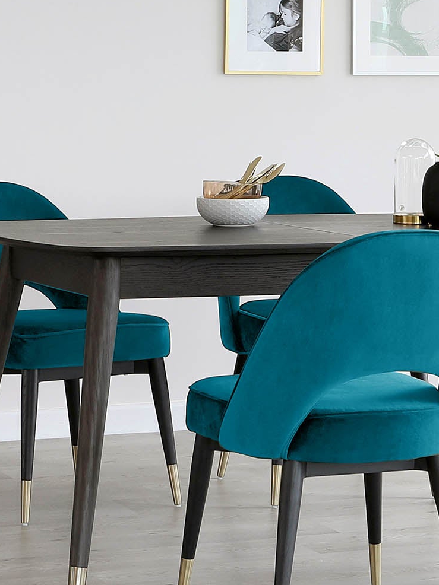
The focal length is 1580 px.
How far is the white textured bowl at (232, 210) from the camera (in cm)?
371.7
